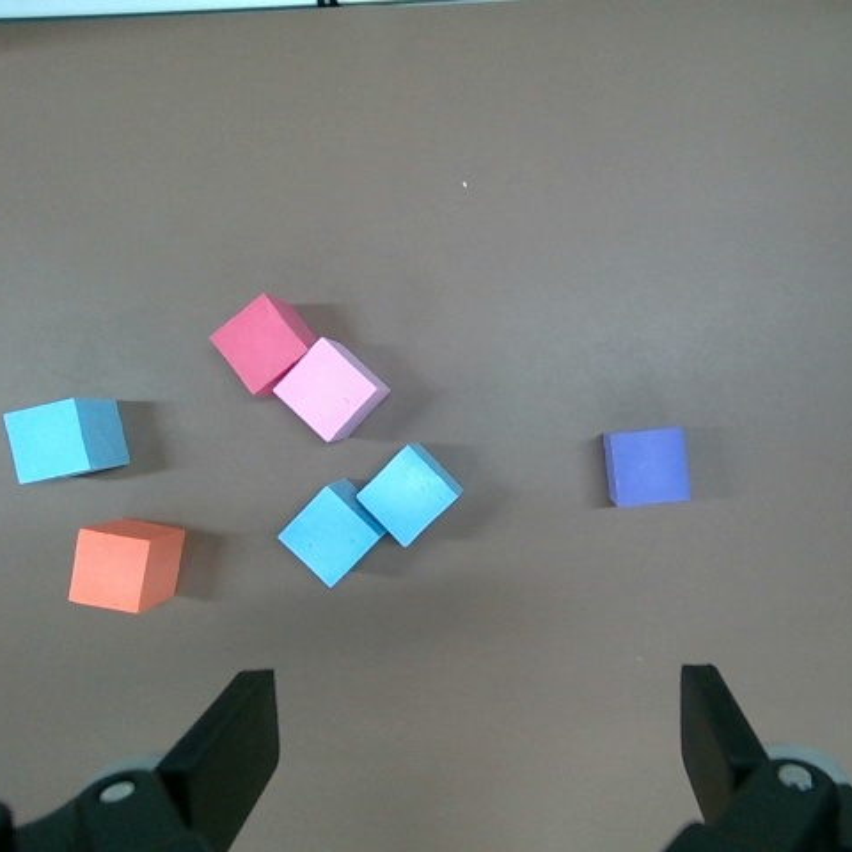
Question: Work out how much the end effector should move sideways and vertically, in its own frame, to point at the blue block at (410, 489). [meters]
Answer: 0.077 m left; 0.034 m down.

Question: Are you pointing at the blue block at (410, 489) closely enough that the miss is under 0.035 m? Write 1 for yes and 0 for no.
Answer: 0

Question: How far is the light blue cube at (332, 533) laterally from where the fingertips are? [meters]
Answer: 0.141 m left.

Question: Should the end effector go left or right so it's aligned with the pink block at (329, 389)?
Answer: Left.

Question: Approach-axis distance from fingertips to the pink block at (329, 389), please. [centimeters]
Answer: 40.1 cm.

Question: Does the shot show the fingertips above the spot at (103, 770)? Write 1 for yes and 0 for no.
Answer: 1.

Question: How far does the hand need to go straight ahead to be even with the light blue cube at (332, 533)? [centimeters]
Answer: 39.0 cm.

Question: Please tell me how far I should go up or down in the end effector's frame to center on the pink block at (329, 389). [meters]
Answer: 0.046 m up.

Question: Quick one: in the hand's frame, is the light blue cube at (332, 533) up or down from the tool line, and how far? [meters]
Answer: 0.071 m down.

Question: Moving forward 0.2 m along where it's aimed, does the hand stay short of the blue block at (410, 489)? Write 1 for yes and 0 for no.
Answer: 1

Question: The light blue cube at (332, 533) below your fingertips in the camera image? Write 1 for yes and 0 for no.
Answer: 0.

